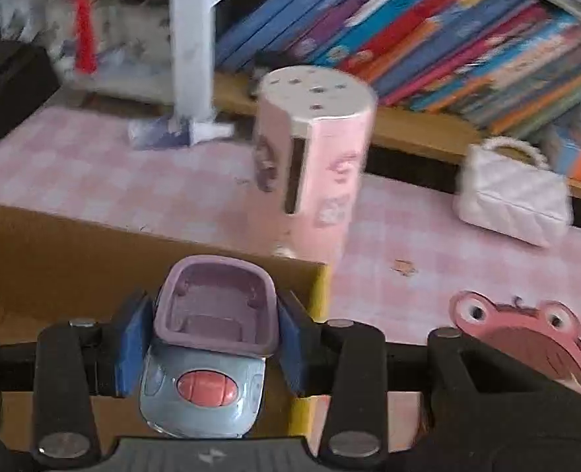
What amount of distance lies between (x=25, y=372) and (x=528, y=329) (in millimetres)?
424

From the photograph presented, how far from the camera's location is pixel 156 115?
0.625m

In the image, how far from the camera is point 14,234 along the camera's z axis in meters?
0.283

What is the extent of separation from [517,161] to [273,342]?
0.455 metres

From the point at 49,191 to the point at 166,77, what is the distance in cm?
27.9

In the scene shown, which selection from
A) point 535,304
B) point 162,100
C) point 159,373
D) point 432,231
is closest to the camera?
point 159,373

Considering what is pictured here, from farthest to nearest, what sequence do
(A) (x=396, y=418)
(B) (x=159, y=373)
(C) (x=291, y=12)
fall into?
(C) (x=291, y=12) → (A) (x=396, y=418) → (B) (x=159, y=373)

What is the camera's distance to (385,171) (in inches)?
22.20

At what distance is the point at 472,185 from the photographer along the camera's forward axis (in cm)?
46.5

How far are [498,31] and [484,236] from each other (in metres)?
0.230

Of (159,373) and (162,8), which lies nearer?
(159,373)

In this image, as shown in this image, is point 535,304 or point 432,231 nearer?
point 535,304

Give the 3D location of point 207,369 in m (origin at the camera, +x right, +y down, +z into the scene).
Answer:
(-0.020, 0.034, 0.122)

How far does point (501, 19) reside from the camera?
485 millimetres

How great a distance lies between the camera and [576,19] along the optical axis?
0.460 metres

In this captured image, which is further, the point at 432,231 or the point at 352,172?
the point at 432,231

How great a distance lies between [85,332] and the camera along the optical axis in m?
0.095

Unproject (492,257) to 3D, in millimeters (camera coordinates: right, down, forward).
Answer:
(205, 25, 470)

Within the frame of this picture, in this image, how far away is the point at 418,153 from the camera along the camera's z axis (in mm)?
547

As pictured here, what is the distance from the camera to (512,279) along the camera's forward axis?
44.9cm

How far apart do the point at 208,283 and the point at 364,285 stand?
0.300 m

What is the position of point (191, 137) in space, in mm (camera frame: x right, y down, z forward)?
(-109, -109, 529)

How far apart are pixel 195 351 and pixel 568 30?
1.843 feet
